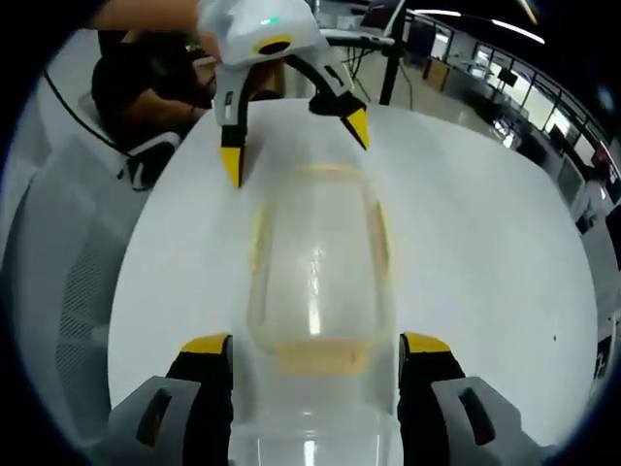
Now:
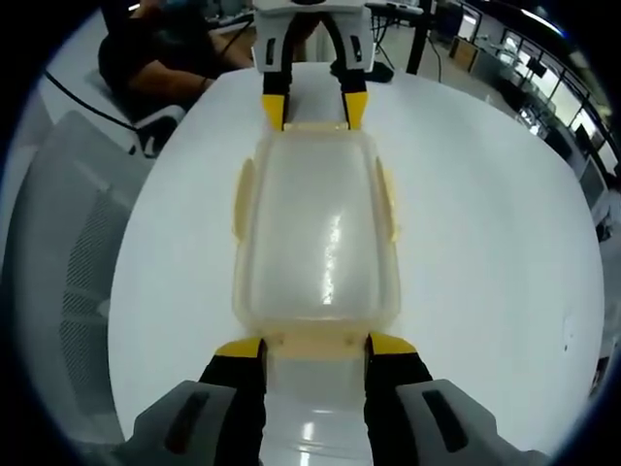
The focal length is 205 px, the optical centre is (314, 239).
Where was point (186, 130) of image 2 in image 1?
[180, 164]
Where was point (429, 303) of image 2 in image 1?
[413, 314]
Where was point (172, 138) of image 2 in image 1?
[166, 171]
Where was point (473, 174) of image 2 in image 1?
[445, 197]
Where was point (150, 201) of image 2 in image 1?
[149, 232]
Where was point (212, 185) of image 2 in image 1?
[210, 219]
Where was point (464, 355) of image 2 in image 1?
hidden
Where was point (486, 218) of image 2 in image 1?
[460, 235]
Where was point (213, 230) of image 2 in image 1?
[215, 261]
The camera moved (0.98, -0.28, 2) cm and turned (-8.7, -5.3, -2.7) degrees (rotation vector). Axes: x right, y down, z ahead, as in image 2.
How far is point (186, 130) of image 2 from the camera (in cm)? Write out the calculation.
Same point in image 1: (180, 164)
Lens distortion: too large to triangulate
Estimated depth ≈ 21.0 cm
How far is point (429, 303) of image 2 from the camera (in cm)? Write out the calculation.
Same point in image 1: (413, 314)
Lens distortion: too large to triangulate
Estimated depth ≈ 12.6 cm
